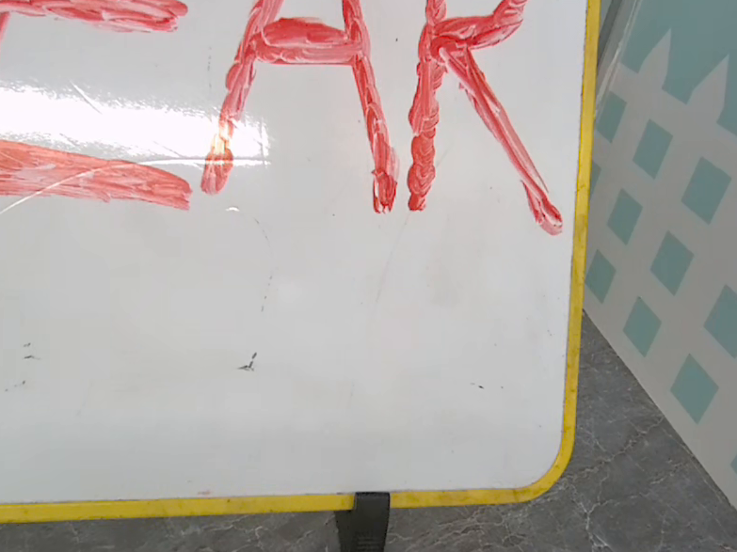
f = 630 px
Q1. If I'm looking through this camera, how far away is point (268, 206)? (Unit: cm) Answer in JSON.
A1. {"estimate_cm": 23.3}

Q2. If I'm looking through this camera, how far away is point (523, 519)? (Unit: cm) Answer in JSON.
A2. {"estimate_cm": 27.9}

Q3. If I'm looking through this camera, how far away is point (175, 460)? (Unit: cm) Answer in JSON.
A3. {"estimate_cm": 22.3}

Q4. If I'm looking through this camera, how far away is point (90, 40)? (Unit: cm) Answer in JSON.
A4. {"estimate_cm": 21.6}

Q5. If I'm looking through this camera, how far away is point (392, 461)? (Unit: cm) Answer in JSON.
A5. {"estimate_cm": 24.7}

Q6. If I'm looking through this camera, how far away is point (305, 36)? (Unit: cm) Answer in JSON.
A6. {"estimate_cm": 23.8}

